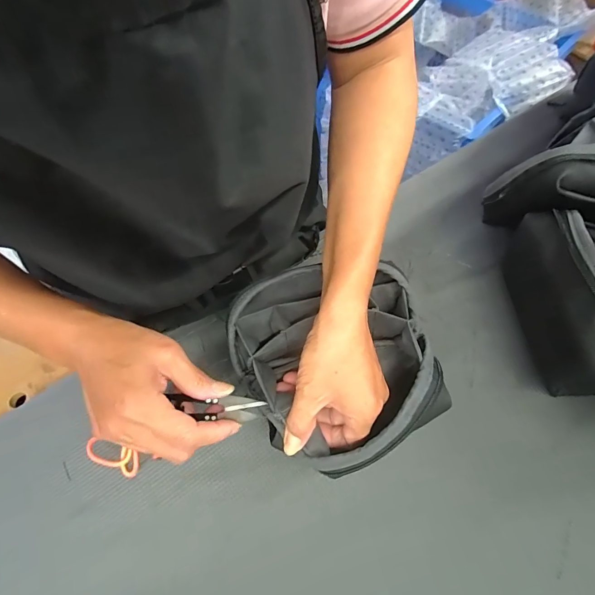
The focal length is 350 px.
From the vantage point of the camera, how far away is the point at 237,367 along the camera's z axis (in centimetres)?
30.5

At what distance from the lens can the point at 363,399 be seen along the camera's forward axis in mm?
238

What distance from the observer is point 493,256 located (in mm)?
420

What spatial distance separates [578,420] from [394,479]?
7.47 inches

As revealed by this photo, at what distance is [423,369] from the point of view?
26.5cm

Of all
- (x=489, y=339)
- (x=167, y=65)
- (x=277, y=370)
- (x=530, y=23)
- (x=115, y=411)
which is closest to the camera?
(x=167, y=65)

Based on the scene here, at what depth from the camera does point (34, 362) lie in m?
0.630

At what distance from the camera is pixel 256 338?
312 millimetres

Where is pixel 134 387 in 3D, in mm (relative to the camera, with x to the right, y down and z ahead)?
(-102, 56, 229)

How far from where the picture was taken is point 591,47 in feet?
5.151

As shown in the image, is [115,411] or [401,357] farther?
[401,357]

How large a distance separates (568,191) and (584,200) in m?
0.018

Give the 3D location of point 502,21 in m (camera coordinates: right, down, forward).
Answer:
(0.961, -1.288, 1.583)

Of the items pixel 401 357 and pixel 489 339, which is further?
pixel 489 339

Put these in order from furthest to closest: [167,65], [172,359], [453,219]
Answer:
[453,219] > [172,359] > [167,65]

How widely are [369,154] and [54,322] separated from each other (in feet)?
0.827

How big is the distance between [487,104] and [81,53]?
1.428 m

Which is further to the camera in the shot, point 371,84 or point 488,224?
point 488,224

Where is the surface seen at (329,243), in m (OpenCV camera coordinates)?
(0.026, -0.042, 0.274)

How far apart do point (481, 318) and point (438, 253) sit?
0.099 m

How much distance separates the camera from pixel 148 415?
0.225 m

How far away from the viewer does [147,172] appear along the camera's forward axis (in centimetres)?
15.0
